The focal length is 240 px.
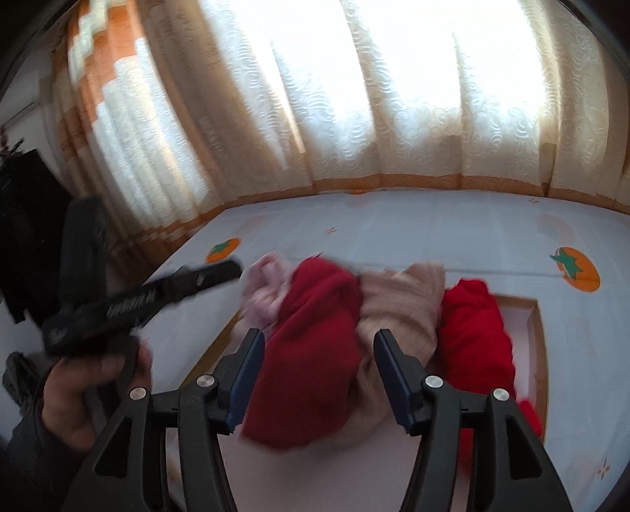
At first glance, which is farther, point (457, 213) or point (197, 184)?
point (197, 184)

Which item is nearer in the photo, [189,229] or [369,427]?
[369,427]

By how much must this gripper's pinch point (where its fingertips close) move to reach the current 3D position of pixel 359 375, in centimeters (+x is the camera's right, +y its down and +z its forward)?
(2.6, 3.1, 1.6)

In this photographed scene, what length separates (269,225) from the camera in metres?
0.485

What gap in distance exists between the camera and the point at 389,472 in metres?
0.122

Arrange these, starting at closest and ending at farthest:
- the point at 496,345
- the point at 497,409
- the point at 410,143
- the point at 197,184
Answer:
the point at 497,409
the point at 496,345
the point at 410,143
the point at 197,184

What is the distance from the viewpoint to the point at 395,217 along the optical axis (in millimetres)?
367

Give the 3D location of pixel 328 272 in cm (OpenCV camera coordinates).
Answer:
(0.8, 0.1, 17.9)

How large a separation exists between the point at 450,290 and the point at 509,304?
0.217 ft

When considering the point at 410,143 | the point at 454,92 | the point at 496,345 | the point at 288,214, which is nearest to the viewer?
the point at 496,345

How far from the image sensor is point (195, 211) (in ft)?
2.354

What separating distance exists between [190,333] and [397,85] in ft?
1.613

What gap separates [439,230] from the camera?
310 mm

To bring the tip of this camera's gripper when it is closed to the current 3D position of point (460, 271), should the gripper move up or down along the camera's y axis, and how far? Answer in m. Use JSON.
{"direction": "up", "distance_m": 0.036}

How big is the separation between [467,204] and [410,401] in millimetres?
383

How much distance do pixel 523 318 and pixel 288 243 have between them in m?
0.351

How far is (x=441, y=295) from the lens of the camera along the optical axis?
0.165 meters

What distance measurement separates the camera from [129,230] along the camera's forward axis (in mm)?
1079

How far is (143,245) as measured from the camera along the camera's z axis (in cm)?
112.1

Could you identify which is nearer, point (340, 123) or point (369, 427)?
point (369, 427)

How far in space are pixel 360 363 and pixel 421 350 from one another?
0.041 m

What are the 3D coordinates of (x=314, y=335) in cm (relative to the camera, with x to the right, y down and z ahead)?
(-0.2, 4.1, 15.2)

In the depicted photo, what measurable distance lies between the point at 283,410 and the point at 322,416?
0.082 feet

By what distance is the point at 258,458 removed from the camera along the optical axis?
0.155 metres

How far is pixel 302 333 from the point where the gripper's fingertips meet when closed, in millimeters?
27

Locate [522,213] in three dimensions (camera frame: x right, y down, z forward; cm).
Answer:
(32.5, -9.2, 27.4)

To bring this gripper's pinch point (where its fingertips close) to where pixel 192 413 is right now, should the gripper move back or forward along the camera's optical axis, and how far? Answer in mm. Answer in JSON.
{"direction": "back", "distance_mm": 72}
